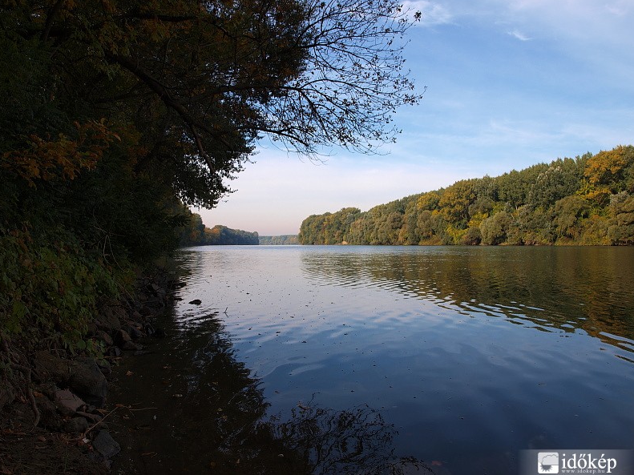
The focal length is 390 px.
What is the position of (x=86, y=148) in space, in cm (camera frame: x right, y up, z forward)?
(-441, 170, 753)

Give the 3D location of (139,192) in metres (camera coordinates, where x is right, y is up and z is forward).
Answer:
(-5.53, 1.39, 12.21)

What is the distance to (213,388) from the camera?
7038mm

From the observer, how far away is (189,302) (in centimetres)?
1658

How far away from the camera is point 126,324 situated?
10.5 m

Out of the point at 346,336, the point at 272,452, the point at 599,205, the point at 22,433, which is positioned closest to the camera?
the point at 22,433

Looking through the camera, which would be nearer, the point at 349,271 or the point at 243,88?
the point at 243,88

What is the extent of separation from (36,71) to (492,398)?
896 centimetres

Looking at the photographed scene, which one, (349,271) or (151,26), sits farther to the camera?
(349,271)

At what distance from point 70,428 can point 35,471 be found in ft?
4.12

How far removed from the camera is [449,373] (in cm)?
782

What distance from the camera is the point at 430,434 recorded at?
5456 mm

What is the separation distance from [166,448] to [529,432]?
4895 mm

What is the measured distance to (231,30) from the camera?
28.4 feet

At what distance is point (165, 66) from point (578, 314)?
14302mm

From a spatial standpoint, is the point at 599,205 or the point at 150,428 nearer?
the point at 150,428

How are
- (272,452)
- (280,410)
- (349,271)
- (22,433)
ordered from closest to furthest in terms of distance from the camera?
(22,433)
(272,452)
(280,410)
(349,271)

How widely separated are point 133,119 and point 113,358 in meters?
10.9

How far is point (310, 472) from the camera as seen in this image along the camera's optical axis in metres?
4.54

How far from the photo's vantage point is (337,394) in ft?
22.4

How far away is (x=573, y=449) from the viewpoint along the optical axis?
5106mm

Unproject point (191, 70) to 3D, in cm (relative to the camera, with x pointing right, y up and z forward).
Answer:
(-297, 395, 928)

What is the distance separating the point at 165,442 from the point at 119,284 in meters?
5.56
